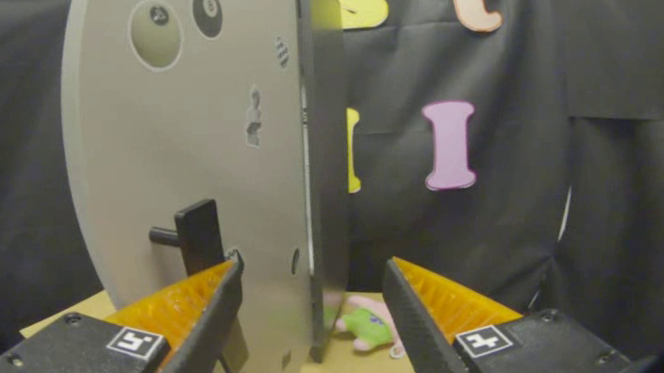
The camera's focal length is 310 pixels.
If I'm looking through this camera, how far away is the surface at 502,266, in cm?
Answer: 98.8 centimeters
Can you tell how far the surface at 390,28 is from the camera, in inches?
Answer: 33.4 inches
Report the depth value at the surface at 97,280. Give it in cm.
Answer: 105.1 centimeters
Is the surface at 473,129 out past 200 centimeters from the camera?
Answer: no
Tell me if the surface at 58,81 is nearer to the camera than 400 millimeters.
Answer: no
